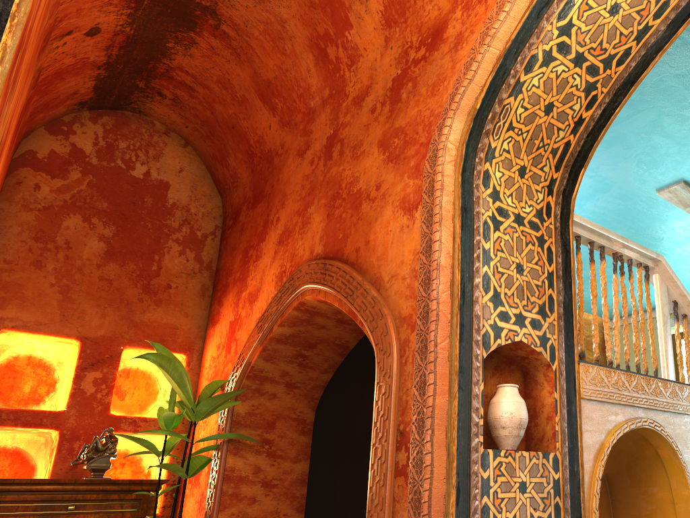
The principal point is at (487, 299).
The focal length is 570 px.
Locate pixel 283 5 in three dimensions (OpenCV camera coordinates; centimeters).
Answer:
(-177, -253, 495)

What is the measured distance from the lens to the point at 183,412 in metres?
4.76

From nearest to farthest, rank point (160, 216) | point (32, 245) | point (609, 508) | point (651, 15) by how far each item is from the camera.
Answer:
point (651, 15) < point (609, 508) < point (32, 245) < point (160, 216)

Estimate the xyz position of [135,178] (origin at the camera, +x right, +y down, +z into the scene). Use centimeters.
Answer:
(-389, -135, 638)

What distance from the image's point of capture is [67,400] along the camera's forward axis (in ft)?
18.3

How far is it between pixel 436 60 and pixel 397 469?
2689 millimetres

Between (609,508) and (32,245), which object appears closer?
(609,508)

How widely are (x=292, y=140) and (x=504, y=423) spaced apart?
3824 mm

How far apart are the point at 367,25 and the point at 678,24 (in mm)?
2374

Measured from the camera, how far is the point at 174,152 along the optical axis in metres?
6.73

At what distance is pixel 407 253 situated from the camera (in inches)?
145

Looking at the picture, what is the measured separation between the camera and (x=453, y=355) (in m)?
3.16

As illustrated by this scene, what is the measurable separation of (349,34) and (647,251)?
10.2 feet

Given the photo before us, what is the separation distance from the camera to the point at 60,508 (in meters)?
4.83

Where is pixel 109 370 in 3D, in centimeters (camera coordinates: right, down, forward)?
(-377, 71, 581)

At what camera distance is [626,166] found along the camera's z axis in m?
6.19

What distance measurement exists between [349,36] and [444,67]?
1.38 meters

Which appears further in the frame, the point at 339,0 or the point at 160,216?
the point at 160,216

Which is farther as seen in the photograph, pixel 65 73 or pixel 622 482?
pixel 65 73

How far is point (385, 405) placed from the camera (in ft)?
11.2

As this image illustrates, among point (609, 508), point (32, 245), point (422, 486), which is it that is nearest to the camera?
point (422, 486)

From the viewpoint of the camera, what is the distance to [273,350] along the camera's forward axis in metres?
5.22

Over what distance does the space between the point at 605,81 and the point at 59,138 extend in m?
5.63
